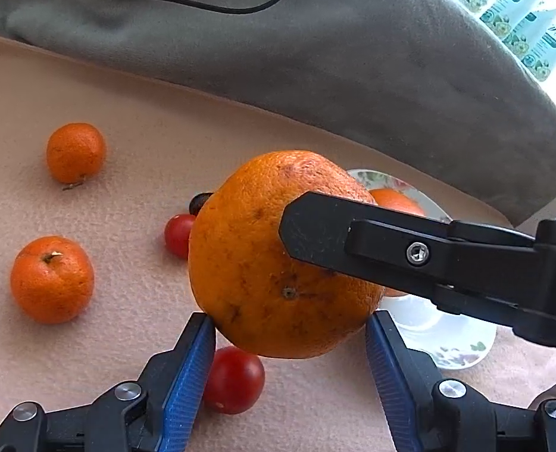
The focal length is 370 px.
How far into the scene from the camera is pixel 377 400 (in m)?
0.20

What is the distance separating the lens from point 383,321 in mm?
109

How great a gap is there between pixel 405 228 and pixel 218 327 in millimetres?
69

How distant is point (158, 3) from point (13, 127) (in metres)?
0.14

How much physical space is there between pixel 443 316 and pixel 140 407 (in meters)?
0.26

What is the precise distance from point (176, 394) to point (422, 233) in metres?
0.07

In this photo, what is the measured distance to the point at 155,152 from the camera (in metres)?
0.24

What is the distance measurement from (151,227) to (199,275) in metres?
0.10

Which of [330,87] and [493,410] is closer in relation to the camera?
[493,410]

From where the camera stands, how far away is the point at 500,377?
26.4 cm

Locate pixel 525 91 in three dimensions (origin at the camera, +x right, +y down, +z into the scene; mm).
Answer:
(268, -147, 313)

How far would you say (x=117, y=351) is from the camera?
0.504 ft

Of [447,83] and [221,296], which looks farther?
[447,83]

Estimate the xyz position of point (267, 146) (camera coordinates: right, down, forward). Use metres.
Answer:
(-0.009, -0.067, 0.303)

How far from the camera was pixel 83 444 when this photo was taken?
0.06m

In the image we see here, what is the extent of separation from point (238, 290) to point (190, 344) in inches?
0.86

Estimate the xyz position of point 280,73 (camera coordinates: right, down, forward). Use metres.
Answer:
(0.001, -0.121, 0.275)

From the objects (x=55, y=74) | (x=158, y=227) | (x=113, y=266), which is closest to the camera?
(x=113, y=266)

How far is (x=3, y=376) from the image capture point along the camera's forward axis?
0.12 metres

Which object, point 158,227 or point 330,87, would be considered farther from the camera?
point 330,87

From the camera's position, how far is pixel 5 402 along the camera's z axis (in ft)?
0.36

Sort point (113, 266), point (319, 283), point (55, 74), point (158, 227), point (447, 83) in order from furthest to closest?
point (447, 83) → point (55, 74) → point (158, 227) → point (113, 266) → point (319, 283)

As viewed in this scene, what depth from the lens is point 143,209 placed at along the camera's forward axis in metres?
0.21
